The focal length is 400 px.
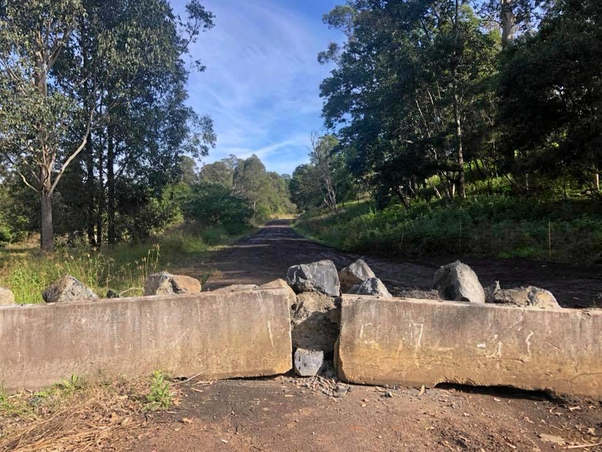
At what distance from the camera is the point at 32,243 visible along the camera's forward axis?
31.3m

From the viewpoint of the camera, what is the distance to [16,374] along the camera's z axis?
3342 mm

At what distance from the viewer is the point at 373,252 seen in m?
16.5

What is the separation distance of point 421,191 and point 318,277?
24856 mm

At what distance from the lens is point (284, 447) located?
2.50m

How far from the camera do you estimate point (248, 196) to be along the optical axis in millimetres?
76500

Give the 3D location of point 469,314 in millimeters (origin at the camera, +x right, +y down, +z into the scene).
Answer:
(1408, 737, 3352)

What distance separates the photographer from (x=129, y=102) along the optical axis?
16031mm

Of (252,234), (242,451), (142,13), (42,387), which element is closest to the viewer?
(242,451)

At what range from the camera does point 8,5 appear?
37.9 ft

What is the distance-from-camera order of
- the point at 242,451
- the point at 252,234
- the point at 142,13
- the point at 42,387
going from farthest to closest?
the point at 252,234, the point at 142,13, the point at 42,387, the point at 242,451

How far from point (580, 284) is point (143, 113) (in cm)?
1589

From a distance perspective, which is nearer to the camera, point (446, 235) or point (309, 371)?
point (309, 371)

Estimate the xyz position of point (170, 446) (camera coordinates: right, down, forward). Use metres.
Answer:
(-0.81, 1.38, 2.51)

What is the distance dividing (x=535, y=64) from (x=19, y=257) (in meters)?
15.9

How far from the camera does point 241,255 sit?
1600 cm

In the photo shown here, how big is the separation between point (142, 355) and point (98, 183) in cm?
1843

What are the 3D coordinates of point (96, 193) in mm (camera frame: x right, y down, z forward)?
(-9890, -1590, 19359)

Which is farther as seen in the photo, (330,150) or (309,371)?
(330,150)

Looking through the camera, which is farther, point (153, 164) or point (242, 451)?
point (153, 164)

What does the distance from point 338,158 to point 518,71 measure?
2671cm

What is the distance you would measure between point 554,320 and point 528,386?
58 cm

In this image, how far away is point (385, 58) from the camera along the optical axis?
1966 cm
